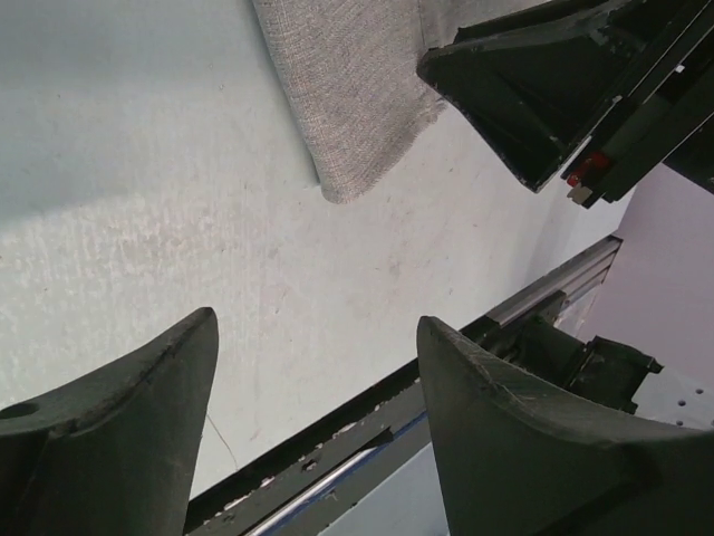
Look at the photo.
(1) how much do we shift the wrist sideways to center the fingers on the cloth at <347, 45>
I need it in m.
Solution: About 0.013 m to the right, I think.
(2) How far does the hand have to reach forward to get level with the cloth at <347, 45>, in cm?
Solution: 11.9 cm ahead.
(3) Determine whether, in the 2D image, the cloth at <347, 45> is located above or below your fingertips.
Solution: In the 2D image, the cloth at <347, 45> is above the fingertips.
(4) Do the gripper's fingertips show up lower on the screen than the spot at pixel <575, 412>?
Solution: No.
